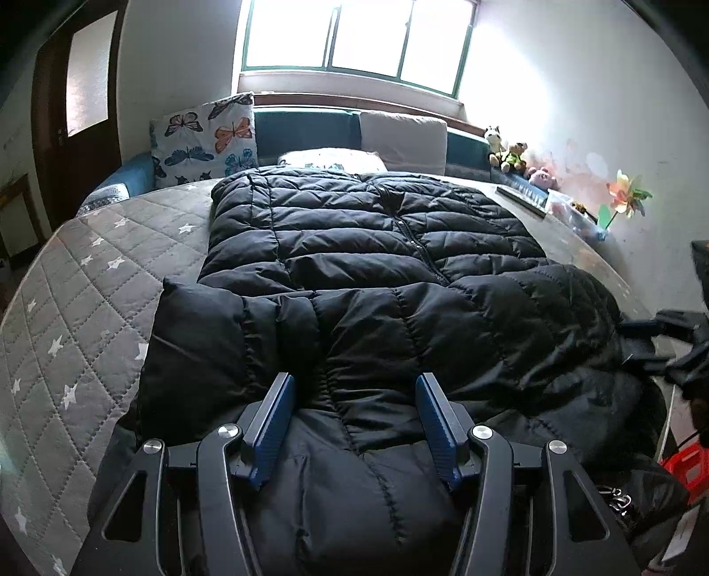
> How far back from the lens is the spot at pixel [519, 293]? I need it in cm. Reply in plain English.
Its depth is about 19.2 cm.
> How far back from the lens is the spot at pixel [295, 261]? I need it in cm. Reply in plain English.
Its depth is about 21.9 cm.
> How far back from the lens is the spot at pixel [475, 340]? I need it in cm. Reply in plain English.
Its depth is about 16.5 cm.
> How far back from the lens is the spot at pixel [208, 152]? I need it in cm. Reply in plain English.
Its depth is about 116.3 cm.
